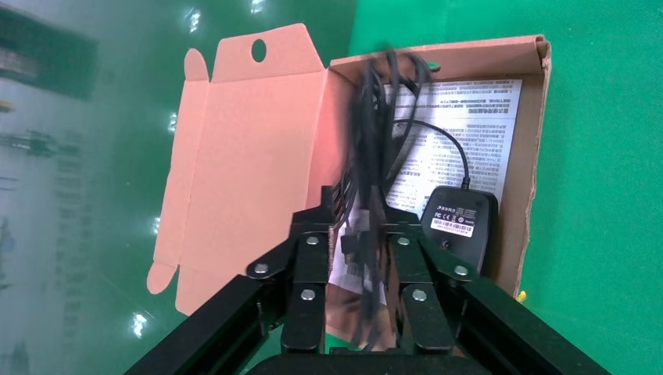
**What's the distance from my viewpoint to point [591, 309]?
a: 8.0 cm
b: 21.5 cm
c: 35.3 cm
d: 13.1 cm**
b

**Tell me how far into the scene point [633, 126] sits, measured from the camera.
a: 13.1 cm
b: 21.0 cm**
b

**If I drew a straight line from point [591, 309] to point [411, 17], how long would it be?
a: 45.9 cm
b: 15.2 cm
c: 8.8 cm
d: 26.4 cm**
d

